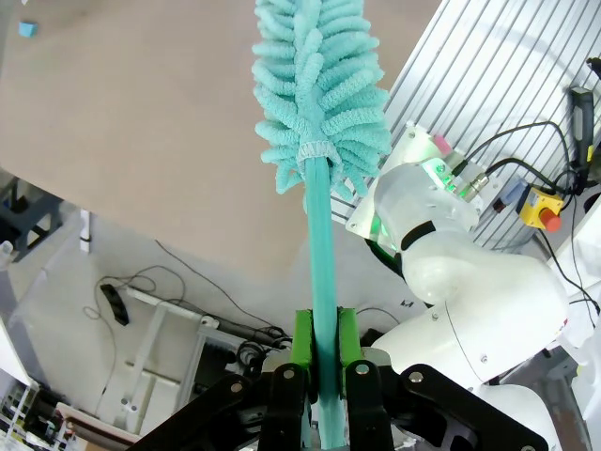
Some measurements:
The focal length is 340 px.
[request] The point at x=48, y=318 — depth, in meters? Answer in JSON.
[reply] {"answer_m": 2.200}
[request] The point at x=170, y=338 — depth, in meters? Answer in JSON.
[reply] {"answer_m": 2.093}
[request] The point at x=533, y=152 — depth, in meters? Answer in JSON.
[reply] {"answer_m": 0.556}
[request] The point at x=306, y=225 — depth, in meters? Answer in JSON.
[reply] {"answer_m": 0.515}
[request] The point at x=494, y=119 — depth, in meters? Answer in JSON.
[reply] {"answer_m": 0.532}
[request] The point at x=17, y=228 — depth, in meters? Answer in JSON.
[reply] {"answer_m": 1.201}
